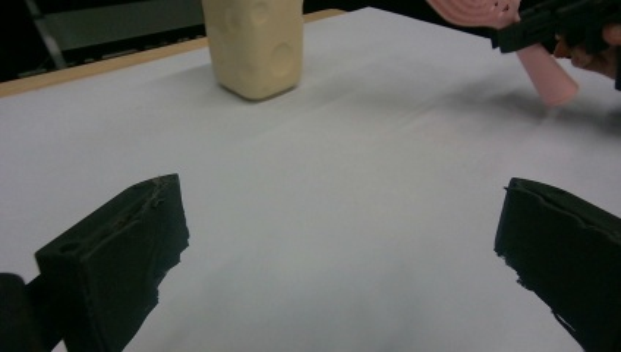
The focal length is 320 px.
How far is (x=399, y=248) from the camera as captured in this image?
20.8cm

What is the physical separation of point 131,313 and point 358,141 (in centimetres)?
25.3

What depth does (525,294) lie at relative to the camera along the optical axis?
0.19 m

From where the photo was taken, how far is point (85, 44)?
1.43 metres

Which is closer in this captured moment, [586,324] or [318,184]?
[586,324]

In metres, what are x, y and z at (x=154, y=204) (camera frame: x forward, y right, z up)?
(0.074, -0.037, -0.007)

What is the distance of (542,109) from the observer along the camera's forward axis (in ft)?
1.18

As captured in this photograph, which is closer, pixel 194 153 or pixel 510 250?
pixel 510 250

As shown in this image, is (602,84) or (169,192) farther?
(602,84)

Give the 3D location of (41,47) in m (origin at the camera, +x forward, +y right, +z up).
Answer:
(1.314, -1.119, 0.535)

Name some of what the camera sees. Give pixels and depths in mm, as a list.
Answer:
- cup (254,46): 300 mm
- brush handle (548,75): 298 mm

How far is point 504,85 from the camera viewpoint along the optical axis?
1.322 feet

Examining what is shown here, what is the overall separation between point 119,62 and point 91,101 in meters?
0.17

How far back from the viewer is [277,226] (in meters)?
0.22

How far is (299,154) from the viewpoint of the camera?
27.9 centimetres

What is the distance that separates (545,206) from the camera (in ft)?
0.24

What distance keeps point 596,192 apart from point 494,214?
0.10 metres

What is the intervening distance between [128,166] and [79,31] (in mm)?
1563
